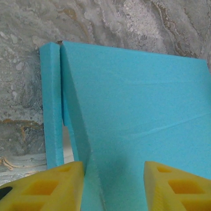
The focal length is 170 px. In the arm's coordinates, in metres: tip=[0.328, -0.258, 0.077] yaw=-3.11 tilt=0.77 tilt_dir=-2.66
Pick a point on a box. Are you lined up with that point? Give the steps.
Box: pixel (144, 114)
Spot straight below the gripper: (113, 170)
Error right in the image ≈ 0.036 m
Error up in the image ≈ 0.025 m
Image right, in the arm's axes = (cos(yaw), sin(yaw)) = (cos(-3.11), sin(-3.11)) = (-1.000, -0.032)
Image up, in the arm's axes = (-sin(yaw), cos(yaw)) = (0.032, -1.000)
Move = error right · image right + error up · image up = 0.036 · (-1.000, -0.032) + 0.025 · (0.032, -1.000) = (-0.035, -0.026) m
Target = tip + move = (0.328, -0.258) + (-0.035, -0.026) = (0.293, -0.284) m
Distance to move = √((-0.035)² + (-0.026)²) = 0.044 m
Lined up (within 0.02 m)? 0.044 ≥ 0.02, so no
